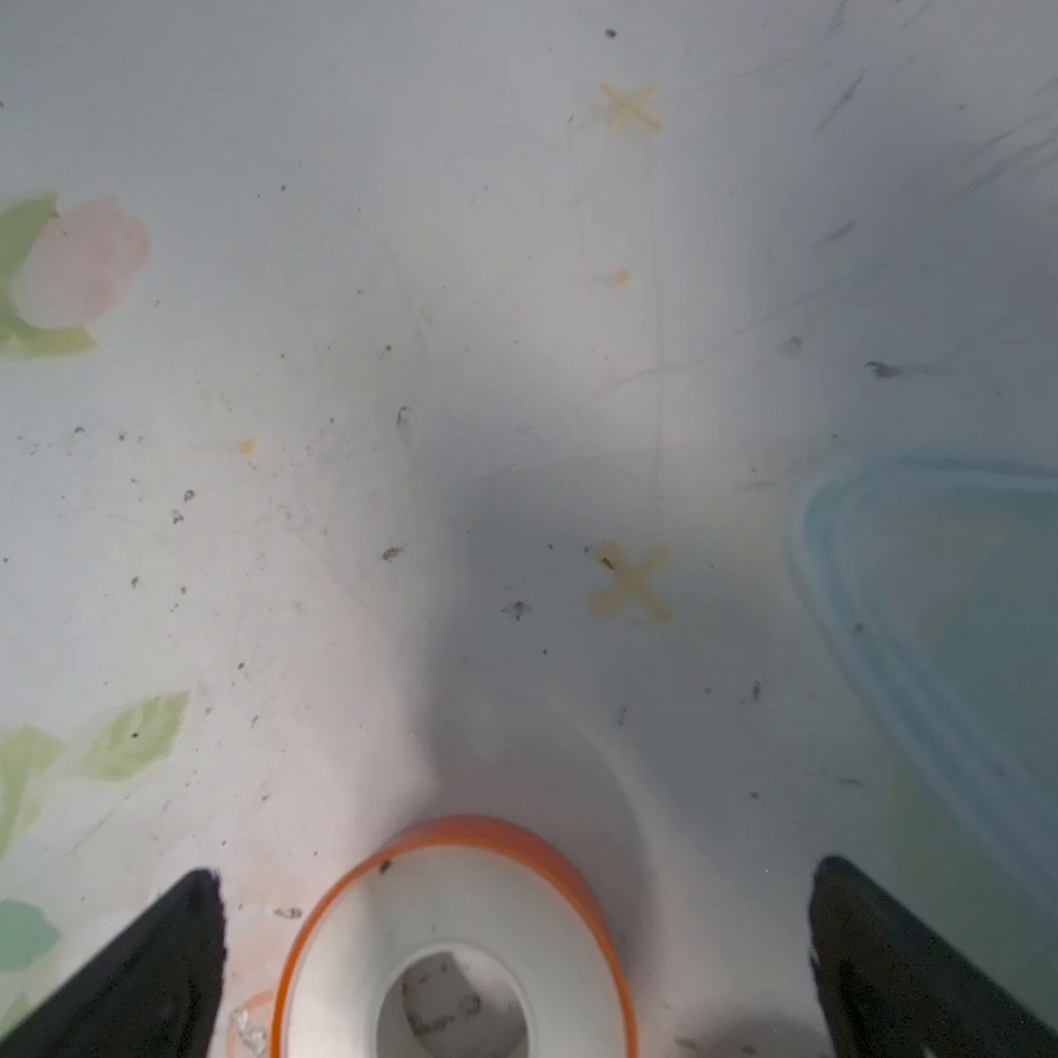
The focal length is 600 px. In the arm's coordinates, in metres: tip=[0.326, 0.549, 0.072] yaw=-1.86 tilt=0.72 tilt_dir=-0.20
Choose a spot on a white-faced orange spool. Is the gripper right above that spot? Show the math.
White-faced orange spool: at (466, 883)
Where the gripper would land: (517, 838)
Error right in the picture ~ -0.010 m
Error up in the picture ~ -0.007 m
Picture right, in the arm's axes = (cos(yaw), sin(yaw)) = (cos(-1.86), sin(-1.86)) = (-0.285, -0.958)
Picture up, in the arm's axes = (-sin(yaw), cos(yaw)) = (0.958, -0.285)
Move = error right * picture right + error up * picture up = -0.010 * (-0.285, -0.958) + (-0.007) * (0.958, -0.285) = (-0.004, 0.012) m
Goal = tip + move = (0.326, 0.549) + (-0.004, 0.012) = (0.322, 0.561) m
Distance to move = sqrt((-0.004)**2 + 0.012**2) = 0.013 m
Lined up (within 0.02 m)? 0.013 < 0.02, so yes
